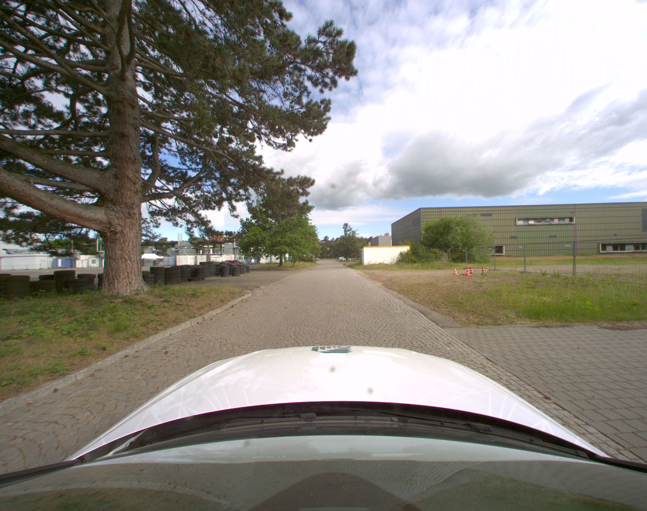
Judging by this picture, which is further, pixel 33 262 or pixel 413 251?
pixel 33 262

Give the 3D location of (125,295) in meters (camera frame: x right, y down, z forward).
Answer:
(-5.80, 1.17, 6.94)

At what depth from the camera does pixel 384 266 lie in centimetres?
2833

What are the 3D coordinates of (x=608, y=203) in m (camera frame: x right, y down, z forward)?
(52.93, -9.39, 45.64)

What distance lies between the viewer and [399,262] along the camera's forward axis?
30732mm

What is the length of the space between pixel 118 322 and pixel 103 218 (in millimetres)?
4223

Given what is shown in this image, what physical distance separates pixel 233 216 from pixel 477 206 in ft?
158

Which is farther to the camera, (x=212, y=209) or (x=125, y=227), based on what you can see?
(x=212, y=209)

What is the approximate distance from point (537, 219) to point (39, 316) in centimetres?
6206

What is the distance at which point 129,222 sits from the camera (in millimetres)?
7456

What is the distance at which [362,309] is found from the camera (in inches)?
276

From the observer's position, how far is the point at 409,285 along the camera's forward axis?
1224cm

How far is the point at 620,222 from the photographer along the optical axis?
45491mm

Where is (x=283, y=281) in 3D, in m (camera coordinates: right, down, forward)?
(-2.97, 1.82, 16.18)

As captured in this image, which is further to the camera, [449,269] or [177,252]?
[177,252]

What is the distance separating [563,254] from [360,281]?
171 ft

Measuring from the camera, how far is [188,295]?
8.09 meters

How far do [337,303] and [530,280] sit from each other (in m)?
10.6

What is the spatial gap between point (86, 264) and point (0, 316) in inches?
3516

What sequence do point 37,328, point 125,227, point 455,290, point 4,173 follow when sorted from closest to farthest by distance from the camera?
1. point 37,328
2. point 4,173
3. point 125,227
4. point 455,290

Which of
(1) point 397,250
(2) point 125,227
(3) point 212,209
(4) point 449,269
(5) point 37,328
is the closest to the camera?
(5) point 37,328

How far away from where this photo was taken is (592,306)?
19.9ft

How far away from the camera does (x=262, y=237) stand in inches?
1163
